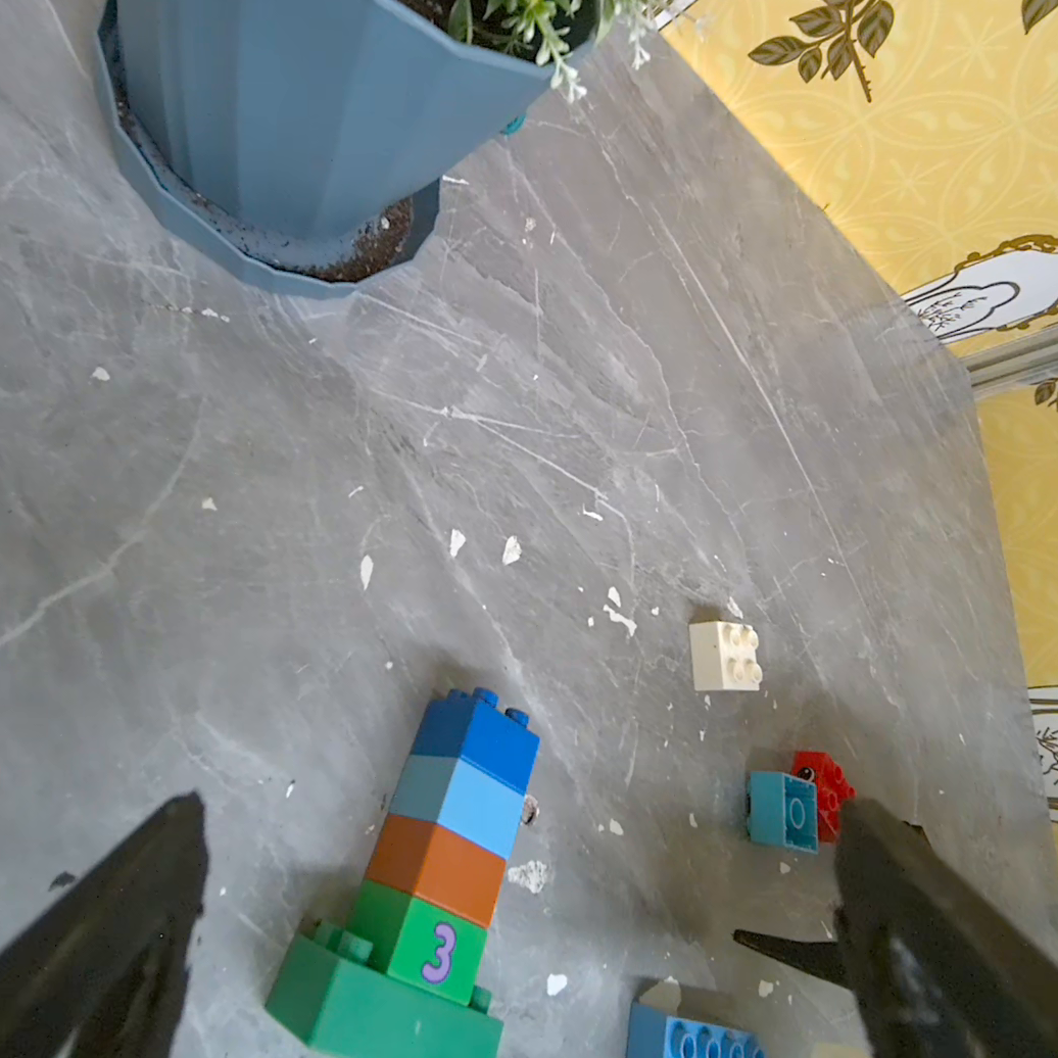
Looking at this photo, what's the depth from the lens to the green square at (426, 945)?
Maybe 7.9in.
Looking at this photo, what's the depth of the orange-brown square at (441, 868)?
Maybe 8.3in.
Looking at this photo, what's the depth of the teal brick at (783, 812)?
Maybe 13.5in.
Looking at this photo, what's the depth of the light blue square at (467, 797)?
Maybe 8.8in.
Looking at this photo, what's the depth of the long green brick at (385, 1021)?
Maybe 7.4in.
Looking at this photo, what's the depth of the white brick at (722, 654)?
Maybe 13.8in.
